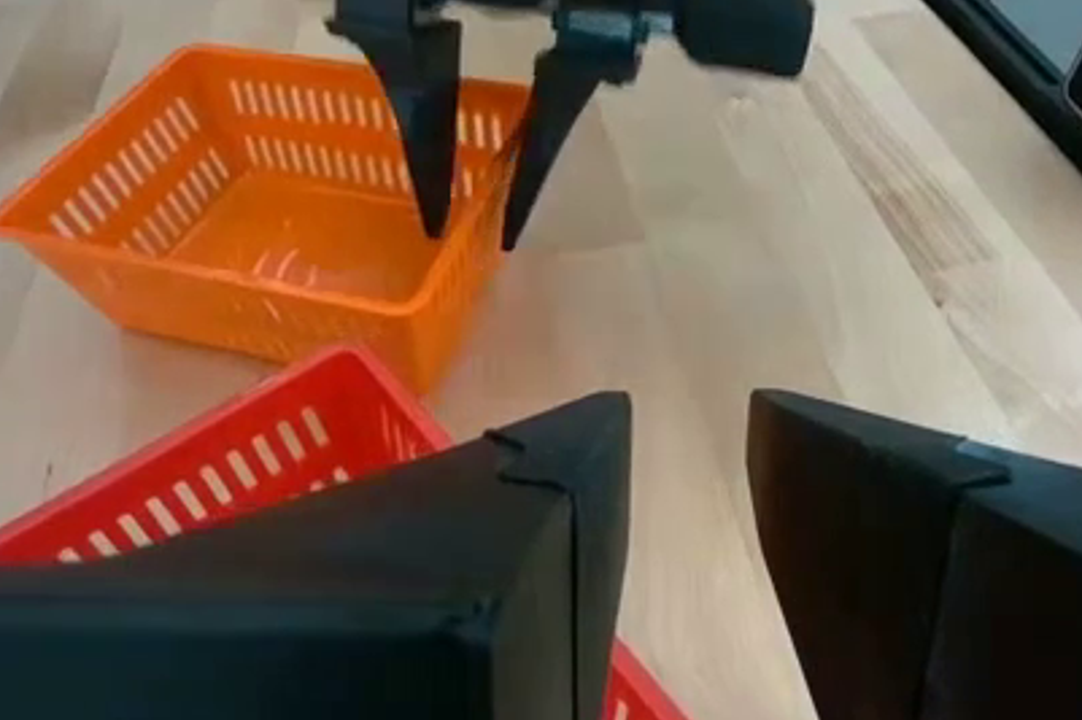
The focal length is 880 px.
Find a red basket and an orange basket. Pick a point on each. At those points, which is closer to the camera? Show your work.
Red basket: at (327, 424), depth ≈ 23.9 cm
Orange basket: at (219, 211), depth ≈ 36.4 cm
Compare the depths: 23.9 < 36.4
Closer: red basket
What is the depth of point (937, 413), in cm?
28.6
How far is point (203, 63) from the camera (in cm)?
34.2
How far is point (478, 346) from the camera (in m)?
0.310
